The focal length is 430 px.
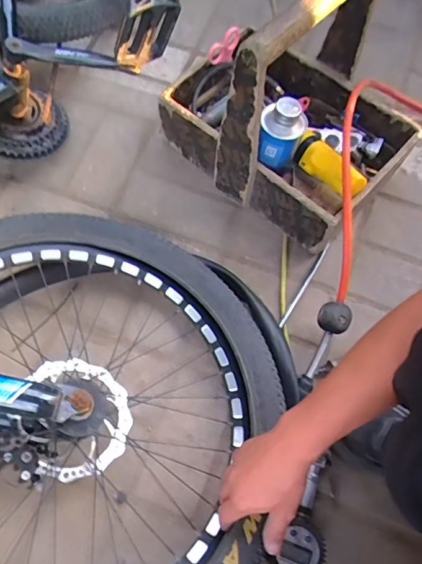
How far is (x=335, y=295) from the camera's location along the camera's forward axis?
2.281ft

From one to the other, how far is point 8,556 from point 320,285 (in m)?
0.59

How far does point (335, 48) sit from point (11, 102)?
493 millimetres

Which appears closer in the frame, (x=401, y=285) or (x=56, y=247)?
(x=56, y=247)

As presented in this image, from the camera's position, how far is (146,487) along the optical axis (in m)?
0.56

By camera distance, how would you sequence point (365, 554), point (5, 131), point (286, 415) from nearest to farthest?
point (286, 415)
point (365, 554)
point (5, 131)

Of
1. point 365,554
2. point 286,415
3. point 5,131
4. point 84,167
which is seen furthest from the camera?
point 84,167

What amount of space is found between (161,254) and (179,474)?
11.74 inches

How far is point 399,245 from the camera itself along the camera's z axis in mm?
730

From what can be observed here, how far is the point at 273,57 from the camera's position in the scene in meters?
0.51

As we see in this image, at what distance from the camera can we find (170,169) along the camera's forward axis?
2.467 feet

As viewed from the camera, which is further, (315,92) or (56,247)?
(315,92)

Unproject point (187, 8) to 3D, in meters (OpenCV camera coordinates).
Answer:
(-0.053, -0.574, 0.960)

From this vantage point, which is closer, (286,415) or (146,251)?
(286,415)

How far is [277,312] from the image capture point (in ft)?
2.18

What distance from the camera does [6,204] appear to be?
2.344 feet

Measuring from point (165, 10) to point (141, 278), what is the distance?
35.2 cm

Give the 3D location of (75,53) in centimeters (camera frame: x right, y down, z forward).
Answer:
(-19.6, -32.5, 63.1)

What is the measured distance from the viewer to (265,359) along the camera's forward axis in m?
0.58

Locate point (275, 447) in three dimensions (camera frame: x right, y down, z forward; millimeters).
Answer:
(66, 170, 434)

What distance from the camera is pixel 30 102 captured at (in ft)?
2.34

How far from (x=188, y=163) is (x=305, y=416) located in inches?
19.32

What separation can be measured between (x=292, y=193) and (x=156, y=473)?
0.42 meters
